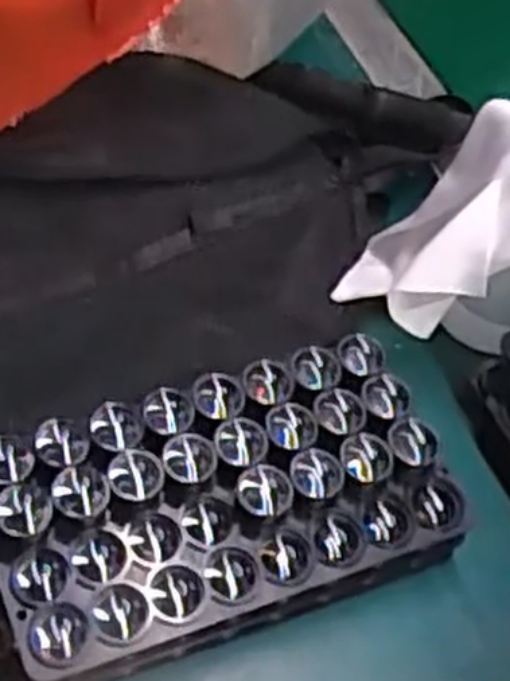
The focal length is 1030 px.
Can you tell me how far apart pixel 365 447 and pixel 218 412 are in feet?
0.206

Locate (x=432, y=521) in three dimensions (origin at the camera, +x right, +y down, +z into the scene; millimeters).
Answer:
(73, 75, 440)

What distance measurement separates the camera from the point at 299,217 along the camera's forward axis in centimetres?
53.9

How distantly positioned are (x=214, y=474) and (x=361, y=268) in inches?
6.43

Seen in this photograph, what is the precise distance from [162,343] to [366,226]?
5.36 inches

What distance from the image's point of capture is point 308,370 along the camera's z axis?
457mm

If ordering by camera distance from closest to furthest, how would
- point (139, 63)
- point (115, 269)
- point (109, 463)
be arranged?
1. point (109, 463)
2. point (115, 269)
3. point (139, 63)

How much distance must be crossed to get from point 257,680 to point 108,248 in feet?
0.715

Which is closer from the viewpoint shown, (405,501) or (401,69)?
(405,501)

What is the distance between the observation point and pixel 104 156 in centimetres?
53.4

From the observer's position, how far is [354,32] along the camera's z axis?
661 mm

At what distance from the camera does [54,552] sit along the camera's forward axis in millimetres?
401

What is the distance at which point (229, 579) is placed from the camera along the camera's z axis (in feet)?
1.348

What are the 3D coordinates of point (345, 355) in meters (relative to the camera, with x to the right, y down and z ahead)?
(0.040, 0.007, 0.465)

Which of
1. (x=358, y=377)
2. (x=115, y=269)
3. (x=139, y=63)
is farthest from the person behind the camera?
(x=139, y=63)

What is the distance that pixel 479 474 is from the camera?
493 millimetres

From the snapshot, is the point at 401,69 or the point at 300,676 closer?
the point at 300,676

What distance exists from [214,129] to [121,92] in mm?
59

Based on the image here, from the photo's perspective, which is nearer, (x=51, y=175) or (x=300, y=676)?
(x=300, y=676)

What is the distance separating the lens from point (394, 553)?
0.430 m

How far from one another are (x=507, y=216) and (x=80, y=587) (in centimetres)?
24.5

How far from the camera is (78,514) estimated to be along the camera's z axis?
40.6 centimetres

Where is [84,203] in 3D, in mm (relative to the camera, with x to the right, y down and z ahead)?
(-88, -71, 524)
